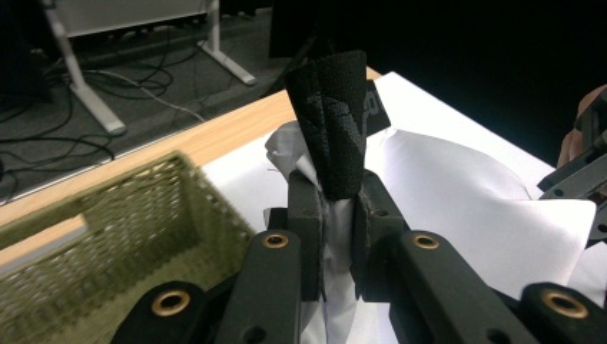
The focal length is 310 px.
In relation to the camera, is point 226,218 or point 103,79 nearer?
point 226,218

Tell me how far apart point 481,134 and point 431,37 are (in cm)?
71.4

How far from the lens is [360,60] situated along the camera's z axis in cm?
8.1

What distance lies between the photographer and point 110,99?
1473mm

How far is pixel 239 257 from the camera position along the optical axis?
0.947ft

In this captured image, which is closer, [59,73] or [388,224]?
[388,224]

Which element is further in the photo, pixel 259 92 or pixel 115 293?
pixel 259 92

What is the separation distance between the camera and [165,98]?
1.544 metres

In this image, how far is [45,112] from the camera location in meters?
1.355

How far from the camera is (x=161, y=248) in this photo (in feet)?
1.140

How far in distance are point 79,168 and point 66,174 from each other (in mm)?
46

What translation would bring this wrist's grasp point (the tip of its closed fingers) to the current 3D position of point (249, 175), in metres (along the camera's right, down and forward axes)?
(-0.087, -0.003, 0.334)

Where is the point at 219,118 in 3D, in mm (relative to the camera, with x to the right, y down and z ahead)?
(-147, -95, 545)

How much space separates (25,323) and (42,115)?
143.6cm

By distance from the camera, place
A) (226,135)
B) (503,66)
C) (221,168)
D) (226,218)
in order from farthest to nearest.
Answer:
(503,66)
(226,135)
(221,168)
(226,218)

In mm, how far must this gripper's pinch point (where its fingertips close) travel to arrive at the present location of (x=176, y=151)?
222

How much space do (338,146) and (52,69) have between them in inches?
79.18

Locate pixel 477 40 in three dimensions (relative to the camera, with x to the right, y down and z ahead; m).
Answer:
(0.585, -0.443, 1.039)

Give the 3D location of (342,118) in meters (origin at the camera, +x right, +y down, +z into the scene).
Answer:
(0.010, -0.014, 0.082)

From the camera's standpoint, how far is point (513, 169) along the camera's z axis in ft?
1.848

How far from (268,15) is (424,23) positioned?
150.8cm

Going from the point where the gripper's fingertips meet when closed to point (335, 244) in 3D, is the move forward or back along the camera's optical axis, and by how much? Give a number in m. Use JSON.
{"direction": "back", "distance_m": 0.021}

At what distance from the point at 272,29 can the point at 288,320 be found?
170.8 cm

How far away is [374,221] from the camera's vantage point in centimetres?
7.6

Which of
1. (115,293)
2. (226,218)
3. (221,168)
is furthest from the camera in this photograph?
(221,168)

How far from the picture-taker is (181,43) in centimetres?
188.7

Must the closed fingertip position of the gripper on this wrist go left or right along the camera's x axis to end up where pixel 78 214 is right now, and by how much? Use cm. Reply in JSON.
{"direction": "left", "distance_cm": 19.4}
